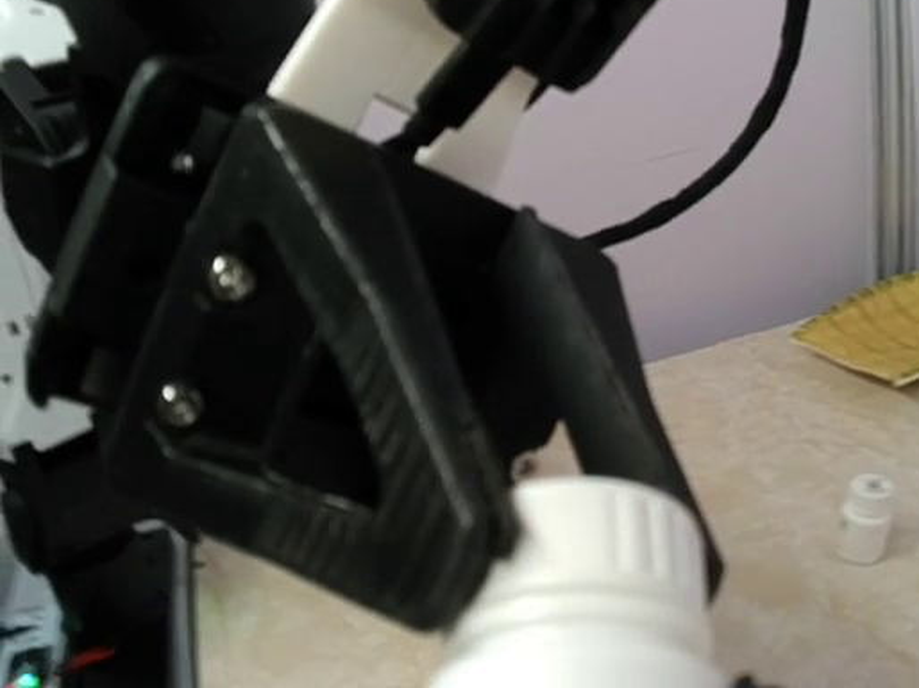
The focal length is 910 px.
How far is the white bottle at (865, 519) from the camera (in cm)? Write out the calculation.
Physical size: about 3.0 cm
Edge pixels: (842, 517), (892, 522)
Size in pixels = sqrt((892 - 842)^2 + (522 - 517)^2) = 50 px
Distance from the camera = focal length * physical size / size in pixels = 910 * 3.0 / 50 = 54.6 cm
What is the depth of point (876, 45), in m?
0.890
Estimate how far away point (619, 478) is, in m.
0.123
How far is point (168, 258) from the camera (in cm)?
14.2
